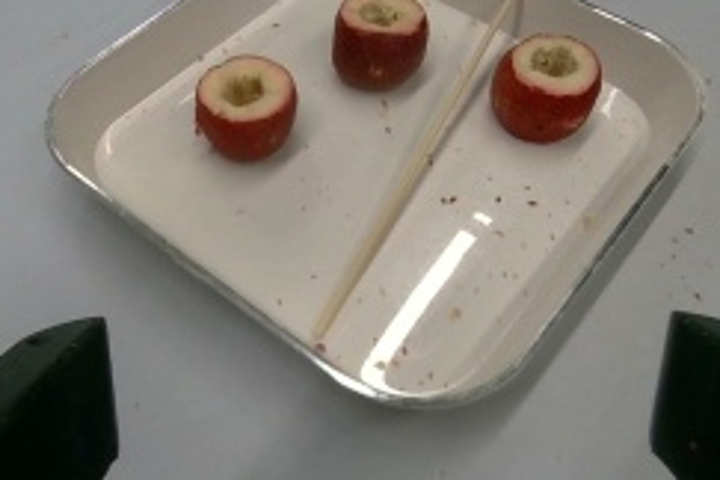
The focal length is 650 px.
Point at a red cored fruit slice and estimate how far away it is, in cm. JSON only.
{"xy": [546, 81], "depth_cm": 18.1}
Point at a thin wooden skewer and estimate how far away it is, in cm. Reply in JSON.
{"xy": [425, 152], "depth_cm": 19.2}
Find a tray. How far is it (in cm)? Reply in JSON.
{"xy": [508, 229], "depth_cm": 17.9}
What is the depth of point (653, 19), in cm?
22.9
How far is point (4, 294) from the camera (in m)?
0.173
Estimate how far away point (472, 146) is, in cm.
19.4
